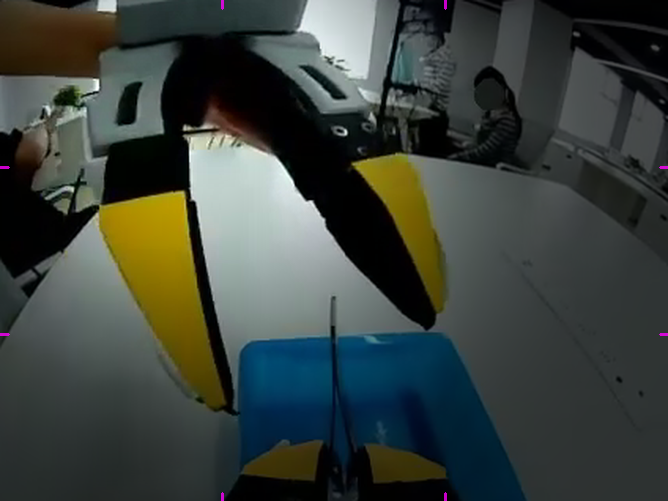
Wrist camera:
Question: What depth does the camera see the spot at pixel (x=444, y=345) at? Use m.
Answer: 0.183

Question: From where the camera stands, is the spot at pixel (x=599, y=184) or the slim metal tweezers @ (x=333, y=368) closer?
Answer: slim metal tweezers @ (x=333, y=368)

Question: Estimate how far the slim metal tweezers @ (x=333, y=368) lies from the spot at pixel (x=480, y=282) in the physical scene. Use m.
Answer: 0.221

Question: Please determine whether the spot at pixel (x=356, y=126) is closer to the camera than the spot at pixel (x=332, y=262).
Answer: Yep

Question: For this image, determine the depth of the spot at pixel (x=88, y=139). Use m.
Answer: 0.072

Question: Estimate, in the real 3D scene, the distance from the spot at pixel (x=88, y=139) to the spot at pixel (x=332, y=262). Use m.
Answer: 0.279

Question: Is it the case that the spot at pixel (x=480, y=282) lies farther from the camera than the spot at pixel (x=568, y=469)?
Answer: Yep

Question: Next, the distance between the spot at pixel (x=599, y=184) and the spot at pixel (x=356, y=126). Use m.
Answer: 3.228

